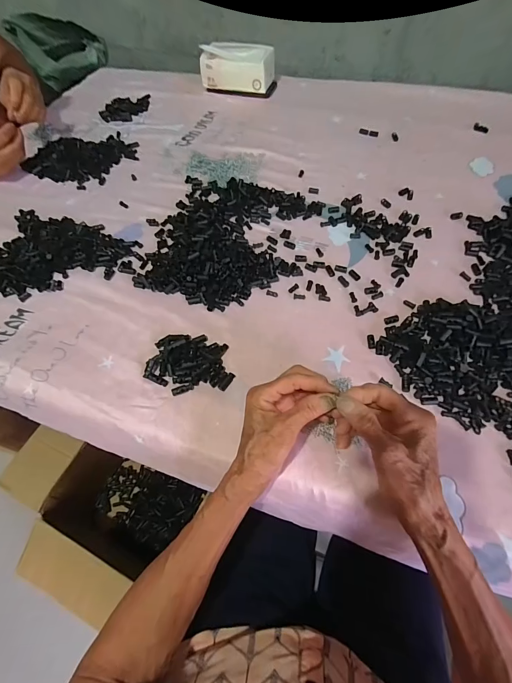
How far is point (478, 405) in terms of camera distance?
15.05 inches

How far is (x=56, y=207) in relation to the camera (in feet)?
2.031

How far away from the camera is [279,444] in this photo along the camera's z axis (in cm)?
30.4

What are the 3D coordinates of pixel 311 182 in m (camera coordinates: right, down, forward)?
(0.104, -0.298, 0.620)

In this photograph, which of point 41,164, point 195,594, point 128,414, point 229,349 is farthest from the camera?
point 41,164

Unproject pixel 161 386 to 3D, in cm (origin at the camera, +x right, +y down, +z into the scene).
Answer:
(-11.8, 5.5, 41.3)

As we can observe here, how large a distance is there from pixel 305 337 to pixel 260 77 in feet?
2.346

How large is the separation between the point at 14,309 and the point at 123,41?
1.252 meters

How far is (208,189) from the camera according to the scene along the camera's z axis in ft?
2.040

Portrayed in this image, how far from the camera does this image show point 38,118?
2.299ft

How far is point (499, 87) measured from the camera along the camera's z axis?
35.83 inches

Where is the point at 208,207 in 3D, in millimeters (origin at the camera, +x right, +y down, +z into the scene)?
(-84, -236, 585)

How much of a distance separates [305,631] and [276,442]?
0.791 feet

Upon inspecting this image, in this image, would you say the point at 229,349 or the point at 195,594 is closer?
the point at 195,594

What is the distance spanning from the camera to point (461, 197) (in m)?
0.583

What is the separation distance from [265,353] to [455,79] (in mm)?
1047

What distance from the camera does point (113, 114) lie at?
0.815 metres

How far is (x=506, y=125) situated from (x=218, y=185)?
0.622m

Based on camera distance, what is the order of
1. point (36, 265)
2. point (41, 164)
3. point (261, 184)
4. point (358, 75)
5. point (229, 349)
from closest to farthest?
1. point (229, 349)
2. point (36, 265)
3. point (261, 184)
4. point (41, 164)
5. point (358, 75)

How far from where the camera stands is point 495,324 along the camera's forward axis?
0.420 metres

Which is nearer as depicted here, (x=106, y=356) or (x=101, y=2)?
(x=106, y=356)

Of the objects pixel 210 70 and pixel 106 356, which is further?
pixel 210 70

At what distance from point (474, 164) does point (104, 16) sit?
1310mm
